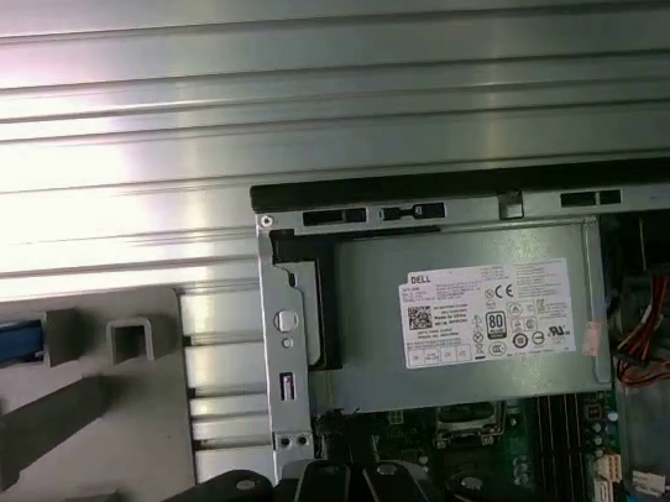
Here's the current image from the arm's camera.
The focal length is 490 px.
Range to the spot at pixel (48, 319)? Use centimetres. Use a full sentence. In camera coordinates, the spot at pixel (48, 319) has a depth of 32 cm.
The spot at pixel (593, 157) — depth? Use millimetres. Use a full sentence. The spot at pixel (593, 157) is at a depth of 391 mm.
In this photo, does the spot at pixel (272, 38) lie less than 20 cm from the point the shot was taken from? no
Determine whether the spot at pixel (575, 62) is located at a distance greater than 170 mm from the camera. yes
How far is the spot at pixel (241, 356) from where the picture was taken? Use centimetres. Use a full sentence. From the lens, the spot at pixel (241, 356) is about 36 cm away.
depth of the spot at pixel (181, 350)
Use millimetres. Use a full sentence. Along the camera's viewing axis, the spot at pixel (181, 350) is 356 mm out.
